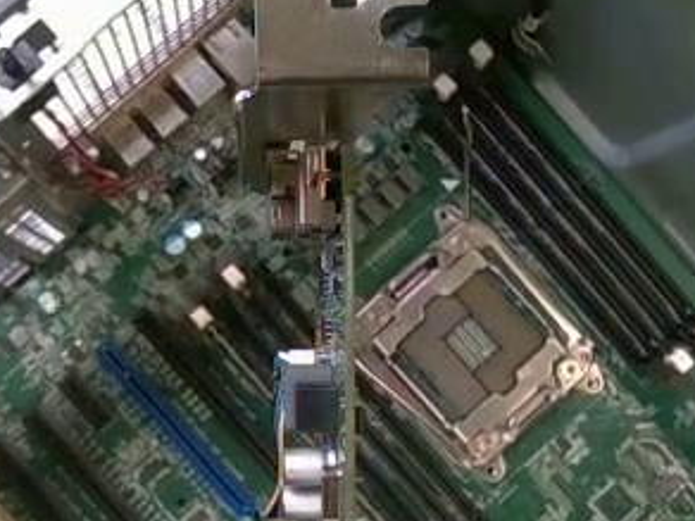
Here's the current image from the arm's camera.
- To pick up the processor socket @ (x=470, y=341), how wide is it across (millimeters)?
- About 82 mm.
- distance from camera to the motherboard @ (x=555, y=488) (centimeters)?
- About 39.3 cm.
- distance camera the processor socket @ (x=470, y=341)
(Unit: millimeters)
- About 390 mm.
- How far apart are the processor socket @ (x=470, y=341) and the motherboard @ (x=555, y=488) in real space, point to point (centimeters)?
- About 7.2 cm.
